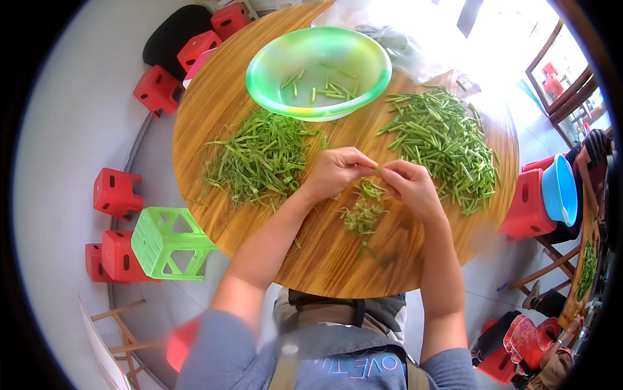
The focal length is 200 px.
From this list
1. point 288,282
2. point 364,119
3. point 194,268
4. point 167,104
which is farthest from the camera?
point 167,104

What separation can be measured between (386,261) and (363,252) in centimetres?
4.7

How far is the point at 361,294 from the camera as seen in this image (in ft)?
1.08

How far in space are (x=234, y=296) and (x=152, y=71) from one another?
1.76 meters

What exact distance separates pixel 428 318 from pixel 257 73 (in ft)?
1.93

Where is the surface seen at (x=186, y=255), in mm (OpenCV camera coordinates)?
(-709, 296, 887)

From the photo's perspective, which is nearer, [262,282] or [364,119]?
[262,282]

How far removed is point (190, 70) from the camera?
2.775ft

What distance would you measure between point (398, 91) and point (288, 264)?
45.5 cm

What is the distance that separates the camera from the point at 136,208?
95.3 centimetres

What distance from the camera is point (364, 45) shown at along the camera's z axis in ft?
1.11

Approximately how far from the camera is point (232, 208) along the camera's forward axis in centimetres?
38.7

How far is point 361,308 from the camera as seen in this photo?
396 mm

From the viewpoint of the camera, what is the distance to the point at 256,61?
34.6 centimetres

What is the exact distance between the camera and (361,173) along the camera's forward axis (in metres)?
0.31

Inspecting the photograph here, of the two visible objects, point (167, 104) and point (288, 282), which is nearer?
point (288, 282)

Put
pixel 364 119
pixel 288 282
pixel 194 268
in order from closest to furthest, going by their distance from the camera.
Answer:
pixel 288 282 → pixel 364 119 → pixel 194 268

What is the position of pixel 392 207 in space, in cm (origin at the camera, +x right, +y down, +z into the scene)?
(13.8, 1.2, 34.5)

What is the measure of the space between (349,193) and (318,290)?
186mm

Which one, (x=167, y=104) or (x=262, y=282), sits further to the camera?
(x=167, y=104)

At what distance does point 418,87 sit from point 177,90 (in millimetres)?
1875

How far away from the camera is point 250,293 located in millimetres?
281

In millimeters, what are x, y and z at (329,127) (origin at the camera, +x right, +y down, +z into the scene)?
(25, -153, 393)
